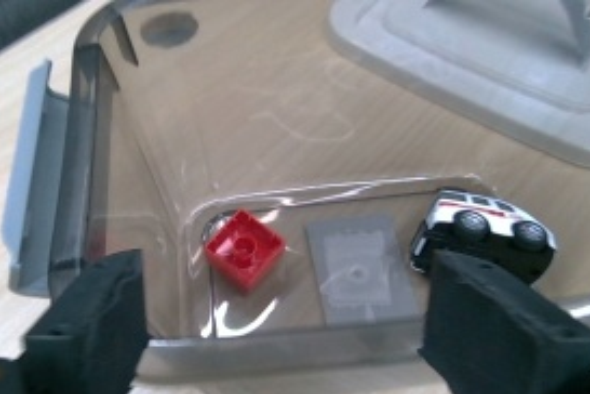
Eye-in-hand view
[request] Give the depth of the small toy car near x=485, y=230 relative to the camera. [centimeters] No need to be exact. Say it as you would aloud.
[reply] twenty-three centimetres
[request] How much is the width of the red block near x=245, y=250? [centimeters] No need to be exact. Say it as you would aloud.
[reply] four centimetres
